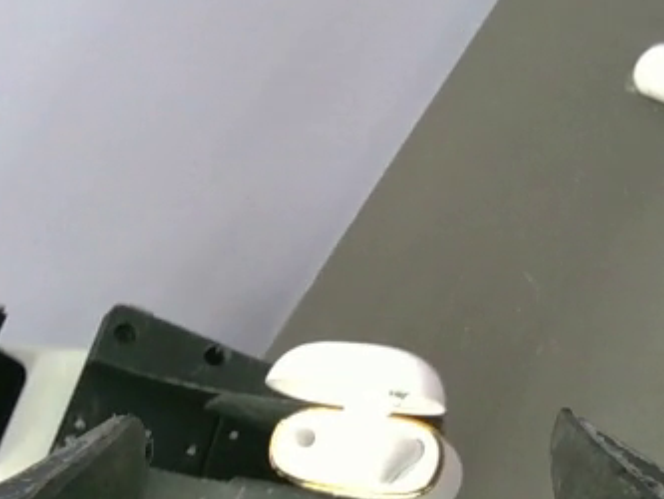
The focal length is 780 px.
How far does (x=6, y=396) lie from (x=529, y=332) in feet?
1.253

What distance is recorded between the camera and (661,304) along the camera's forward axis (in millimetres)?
490

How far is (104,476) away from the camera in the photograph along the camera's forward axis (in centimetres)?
12.2

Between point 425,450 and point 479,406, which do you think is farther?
point 479,406

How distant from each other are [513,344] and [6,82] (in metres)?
0.440

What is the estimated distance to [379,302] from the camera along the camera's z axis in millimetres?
683

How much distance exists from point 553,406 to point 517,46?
0.357m

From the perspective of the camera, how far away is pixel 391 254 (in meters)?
0.700

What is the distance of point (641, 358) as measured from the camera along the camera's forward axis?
0.481 metres

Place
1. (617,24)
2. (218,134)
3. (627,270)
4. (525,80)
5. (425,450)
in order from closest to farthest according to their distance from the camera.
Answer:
(425,450)
(627,270)
(617,24)
(525,80)
(218,134)

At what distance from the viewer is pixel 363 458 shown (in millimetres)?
207

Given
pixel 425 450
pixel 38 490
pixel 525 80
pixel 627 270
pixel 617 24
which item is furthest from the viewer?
pixel 525 80

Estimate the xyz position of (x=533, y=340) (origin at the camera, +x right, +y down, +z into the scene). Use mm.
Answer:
(143, 64, 547)

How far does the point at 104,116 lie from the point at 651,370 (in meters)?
0.480

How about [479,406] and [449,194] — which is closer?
[479,406]

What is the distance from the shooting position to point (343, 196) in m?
0.819

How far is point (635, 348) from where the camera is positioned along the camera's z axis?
1.601 feet

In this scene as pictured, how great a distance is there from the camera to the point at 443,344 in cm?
60.6

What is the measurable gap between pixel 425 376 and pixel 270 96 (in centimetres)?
57.5

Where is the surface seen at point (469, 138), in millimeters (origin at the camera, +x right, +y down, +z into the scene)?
(123, -98, 705)

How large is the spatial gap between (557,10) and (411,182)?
197 mm

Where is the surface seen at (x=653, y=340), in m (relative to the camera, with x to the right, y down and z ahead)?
(0.203, 0.057, 0.481)
